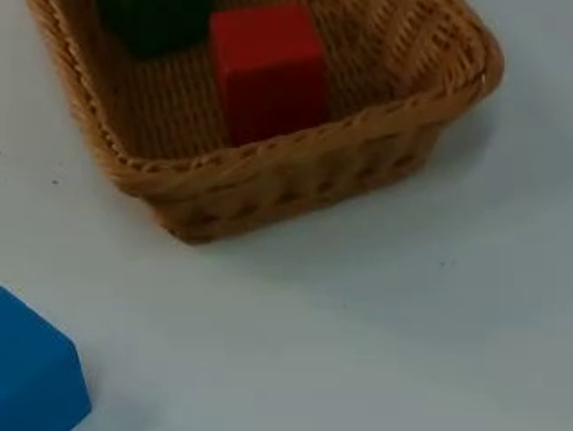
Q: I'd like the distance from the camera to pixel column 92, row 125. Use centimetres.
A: 49 cm
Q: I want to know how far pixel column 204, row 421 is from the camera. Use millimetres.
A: 457 mm
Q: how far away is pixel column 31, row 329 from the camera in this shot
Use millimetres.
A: 432 mm
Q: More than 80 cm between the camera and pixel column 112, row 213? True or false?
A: False
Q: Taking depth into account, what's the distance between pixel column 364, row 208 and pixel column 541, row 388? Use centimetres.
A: 13 cm
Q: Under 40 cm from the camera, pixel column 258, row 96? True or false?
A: False
